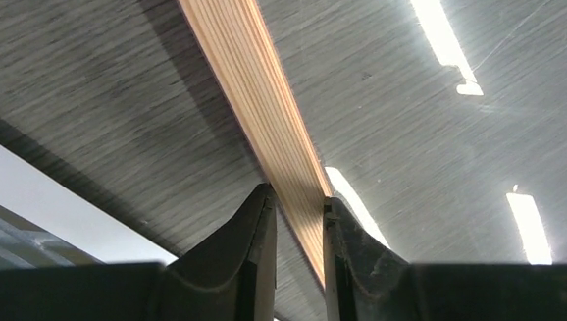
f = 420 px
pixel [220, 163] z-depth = 6.0 inches
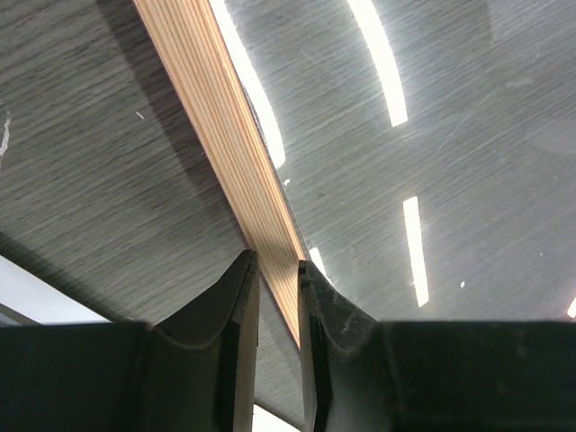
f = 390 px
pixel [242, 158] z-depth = 5.5 inches
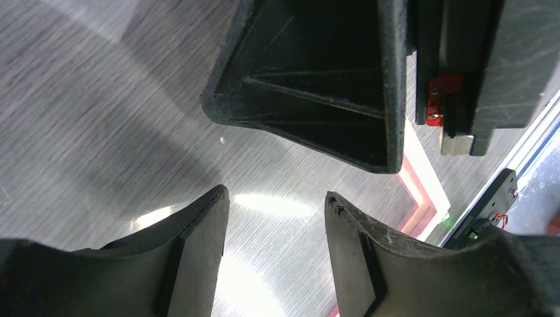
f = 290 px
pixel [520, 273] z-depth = 1.2 inches
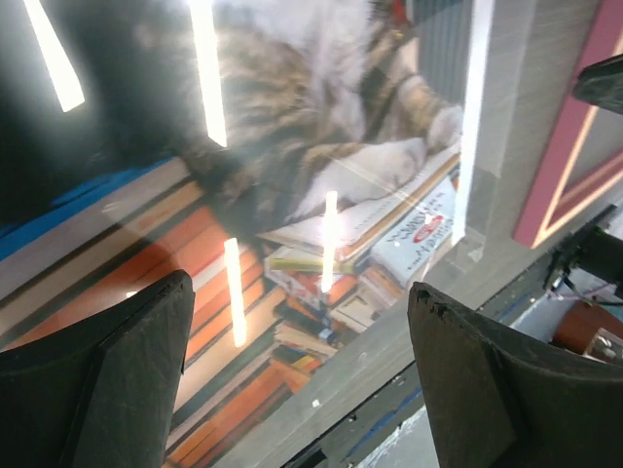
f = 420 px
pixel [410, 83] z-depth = 7.4 inches
